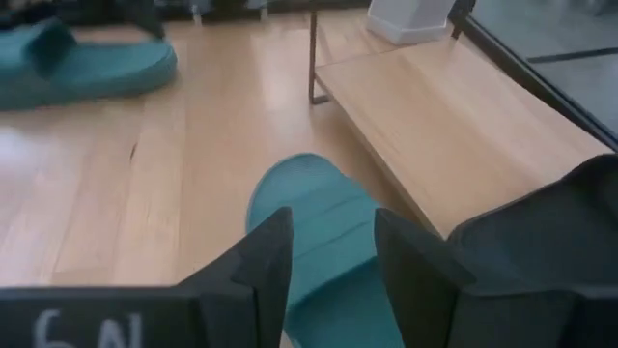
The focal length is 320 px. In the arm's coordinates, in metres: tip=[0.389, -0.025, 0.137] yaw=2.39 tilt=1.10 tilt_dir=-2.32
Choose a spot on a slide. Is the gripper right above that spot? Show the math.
Slide: at (323, 243)
Going straight down, the gripper lands at: (326, 322)
Offset right in the picture ≈ -0.001 m
Offset up in the picture ≈ 0.042 m
Picture right, in the arm's axes = (cos(yaw), sin(yaw)) = (cos(2.39), sin(2.39)) = (-0.731, 0.683)
Picture up, in the arm's axes = (-sin(yaw), cos(yaw)) = (-0.683, -0.731)
Move = offset right * picture right + offset up * picture up = -0.001 * (-0.731, 0.683) + 0.042 * (-0.683, -0.731) = (-0.028, -0.031) m
Target = tip + move = (0.389, -0.025) + (-0.028, -0.031) = (0.361, -0.056) m
Distance to move = sqrt((-0.028)^2 + (-0.031)^2) = 0.042 m
Lined up (within 0.02 m)? 0.042 >= 0.02, so no
